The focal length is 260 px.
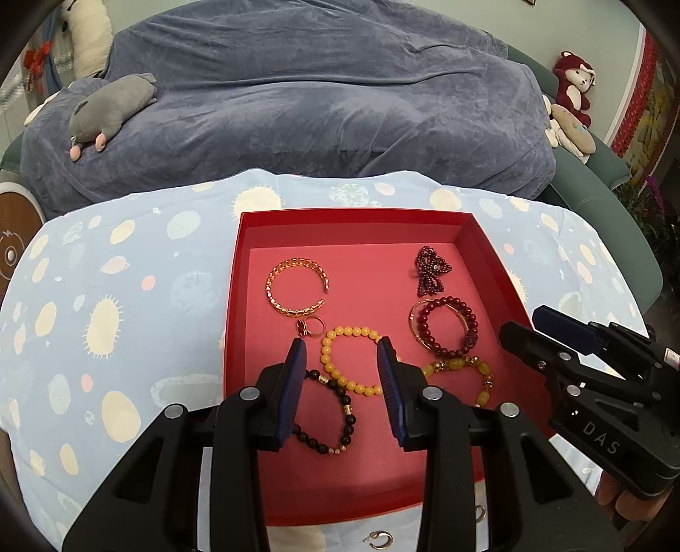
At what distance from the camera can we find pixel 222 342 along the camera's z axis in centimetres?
19.8

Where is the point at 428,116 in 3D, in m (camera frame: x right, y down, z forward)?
(0.294, -0.538, 0.726)

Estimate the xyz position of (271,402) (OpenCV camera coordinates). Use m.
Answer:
(-0.023, 0.042, 0.077)

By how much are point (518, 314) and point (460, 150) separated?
0.746 meters

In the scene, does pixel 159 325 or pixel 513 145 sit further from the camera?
pixel 513 145

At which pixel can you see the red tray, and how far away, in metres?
(357,218), 0.248 metres

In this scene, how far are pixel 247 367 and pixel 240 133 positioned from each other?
0.656 metres

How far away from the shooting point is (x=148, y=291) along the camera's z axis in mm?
214

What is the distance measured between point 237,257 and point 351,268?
4.37 inches

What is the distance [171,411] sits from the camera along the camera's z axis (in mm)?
64

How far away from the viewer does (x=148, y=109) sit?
0.636 meters

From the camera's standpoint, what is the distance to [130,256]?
23.5cm

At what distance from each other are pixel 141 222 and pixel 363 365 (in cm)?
32.3

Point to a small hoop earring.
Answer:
(380, 539)

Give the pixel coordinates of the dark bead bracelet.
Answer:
[329,418]

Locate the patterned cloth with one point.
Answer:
(106,297)

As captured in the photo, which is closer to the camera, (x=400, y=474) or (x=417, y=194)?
(x=400, y=474)

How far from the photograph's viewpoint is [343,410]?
177 mm

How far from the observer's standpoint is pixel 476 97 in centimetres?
81.7

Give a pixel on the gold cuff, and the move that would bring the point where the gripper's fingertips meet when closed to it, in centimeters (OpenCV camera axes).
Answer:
[297, 286], offset (-4.0, -2.5, 10.7)

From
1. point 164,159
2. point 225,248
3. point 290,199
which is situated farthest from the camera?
point 164,159

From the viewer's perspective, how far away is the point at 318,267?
0.243 metres

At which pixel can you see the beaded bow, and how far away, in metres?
(432, 271), 0.256 metres
